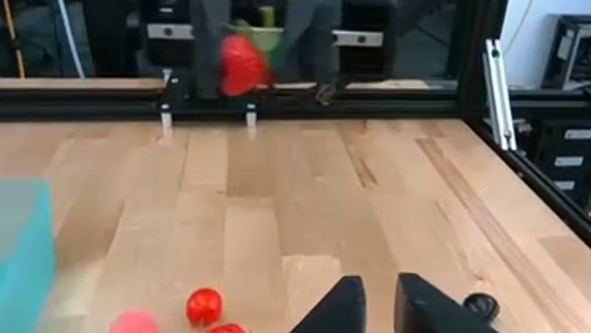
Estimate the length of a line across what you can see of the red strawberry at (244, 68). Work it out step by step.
True span ~ 3.3 cm
Endpoints: (244, 37), (244, 92)
Span in the image = 92 - 37 = 55 px
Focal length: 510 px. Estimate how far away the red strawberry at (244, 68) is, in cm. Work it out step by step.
Depth = focal length * true span / span in the image = 510 * 3.3 / 55 = 30.6 cm
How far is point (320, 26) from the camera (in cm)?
35.4
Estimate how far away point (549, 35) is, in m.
3.33
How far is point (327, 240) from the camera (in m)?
0.45
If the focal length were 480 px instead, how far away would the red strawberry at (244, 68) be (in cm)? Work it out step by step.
Depth = focal length * true span / span in the image = 480 * 3.3 / 55 = 28.8 cm
